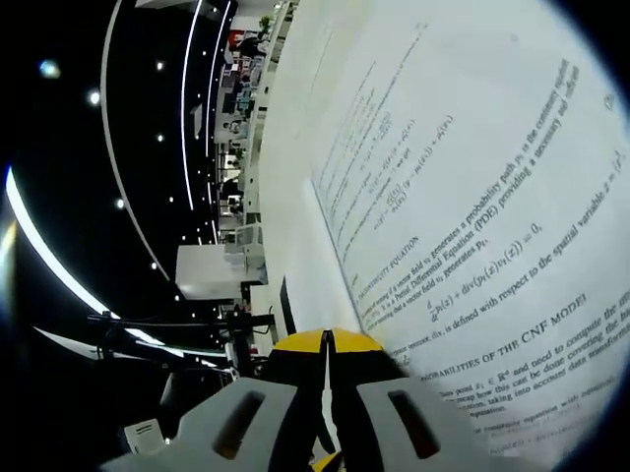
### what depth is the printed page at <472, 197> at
4.8cm.

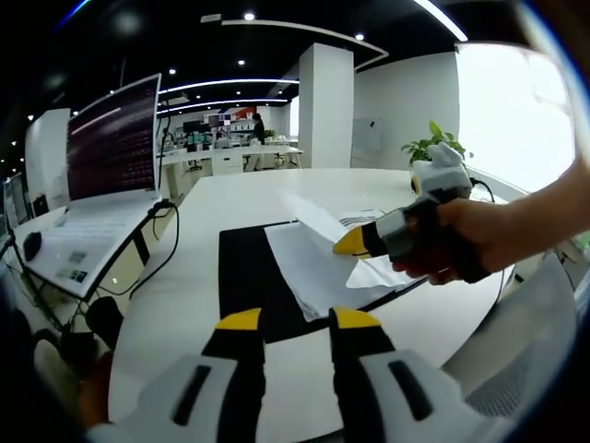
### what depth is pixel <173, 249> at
37.7cm.

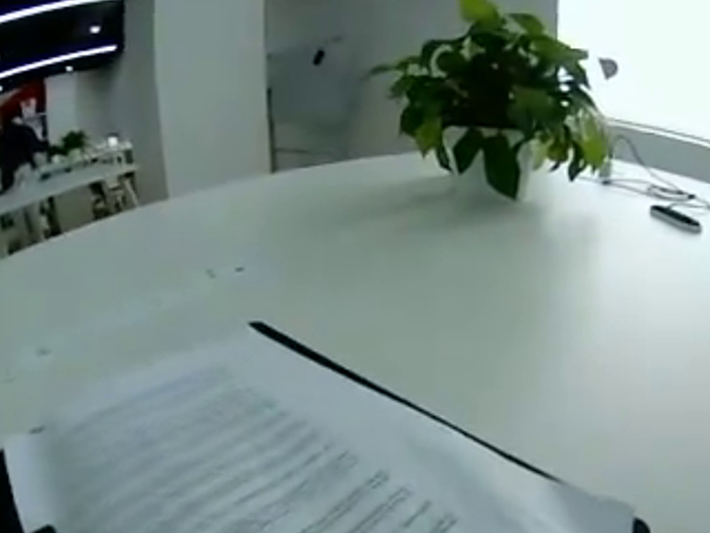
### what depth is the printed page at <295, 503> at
18.4cm.

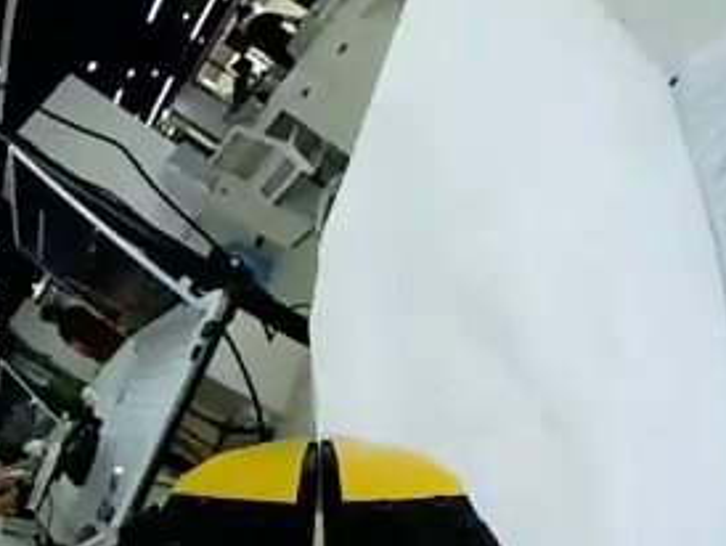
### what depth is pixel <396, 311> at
14.4cm.

